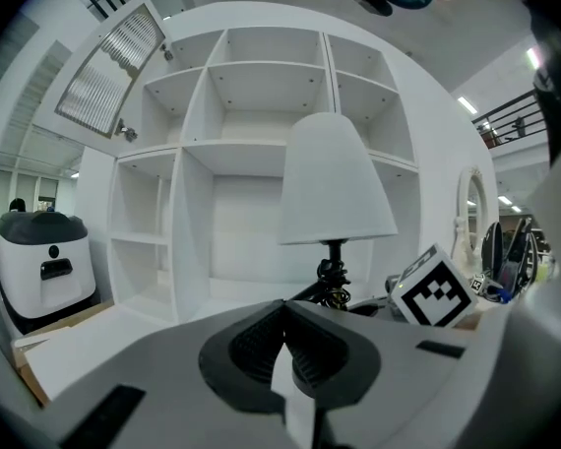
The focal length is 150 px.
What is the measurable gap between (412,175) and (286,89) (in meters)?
0.54

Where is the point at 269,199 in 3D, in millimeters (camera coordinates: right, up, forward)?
(-46, 101, 589)

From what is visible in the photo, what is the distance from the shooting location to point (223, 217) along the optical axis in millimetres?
586

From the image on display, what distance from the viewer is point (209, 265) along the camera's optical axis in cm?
58.3

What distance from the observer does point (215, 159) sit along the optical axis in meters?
0.41

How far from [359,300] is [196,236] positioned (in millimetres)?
691

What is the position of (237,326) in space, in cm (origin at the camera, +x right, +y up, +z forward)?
(-2.3, -5.4, 6.7)

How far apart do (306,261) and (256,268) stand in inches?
8.16

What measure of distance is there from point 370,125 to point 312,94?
1.029 ft

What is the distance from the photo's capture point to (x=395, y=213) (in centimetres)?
46.1

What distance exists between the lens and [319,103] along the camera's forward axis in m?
0.42

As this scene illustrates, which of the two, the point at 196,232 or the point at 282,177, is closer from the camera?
the point at 196,232

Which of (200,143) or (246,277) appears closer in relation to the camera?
(200,143)

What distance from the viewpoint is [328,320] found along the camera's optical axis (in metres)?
0.07

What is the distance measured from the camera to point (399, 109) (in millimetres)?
366

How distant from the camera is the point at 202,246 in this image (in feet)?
1.63

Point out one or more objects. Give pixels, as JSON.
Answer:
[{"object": "lamp", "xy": [335, 184]}]

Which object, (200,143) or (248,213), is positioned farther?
(248,213)
